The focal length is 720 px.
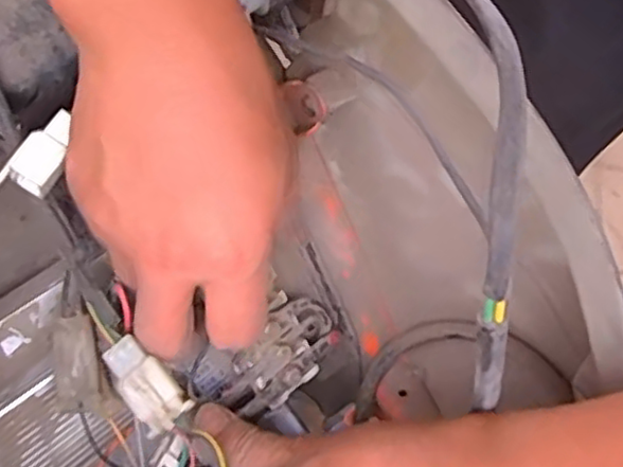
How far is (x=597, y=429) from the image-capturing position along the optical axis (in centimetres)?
19.1

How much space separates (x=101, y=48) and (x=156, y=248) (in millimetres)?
68

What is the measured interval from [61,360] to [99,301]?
3.1 cm

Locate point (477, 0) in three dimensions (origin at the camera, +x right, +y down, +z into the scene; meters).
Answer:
(0.043, -0.060, 0.184)

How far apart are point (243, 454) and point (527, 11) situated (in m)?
0.351

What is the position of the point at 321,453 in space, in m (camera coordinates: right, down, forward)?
(0.003, 0.076, 0.246)

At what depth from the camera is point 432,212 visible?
0.344 metres

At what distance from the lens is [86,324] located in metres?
0.276

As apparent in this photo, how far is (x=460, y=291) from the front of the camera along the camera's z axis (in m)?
0.354

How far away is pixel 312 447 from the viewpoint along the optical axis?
256 mm

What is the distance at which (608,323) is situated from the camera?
22.4cm

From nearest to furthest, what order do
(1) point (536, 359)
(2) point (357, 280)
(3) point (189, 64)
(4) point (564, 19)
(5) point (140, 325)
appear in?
(3) point (189, 64), (5) point (140, 325), (1) point (536, 359), (2) point (357, 280), (4) point (564, 19)

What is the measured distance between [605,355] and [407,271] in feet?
0.476

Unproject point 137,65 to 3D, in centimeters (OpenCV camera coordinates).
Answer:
(-5.4, -5.2, 22.1)

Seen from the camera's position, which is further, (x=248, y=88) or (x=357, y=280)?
(x=357, y=280)

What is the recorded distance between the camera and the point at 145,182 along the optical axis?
23.5 cm

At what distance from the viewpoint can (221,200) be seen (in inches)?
9.40

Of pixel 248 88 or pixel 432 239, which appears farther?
pixel 432 239

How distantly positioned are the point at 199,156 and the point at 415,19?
0.275 ft

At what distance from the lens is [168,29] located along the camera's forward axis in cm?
21.9

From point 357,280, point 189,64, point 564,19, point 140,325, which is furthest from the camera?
point 564,19

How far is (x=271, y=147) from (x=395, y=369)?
0.183 metres

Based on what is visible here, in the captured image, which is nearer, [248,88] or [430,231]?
[248,88]
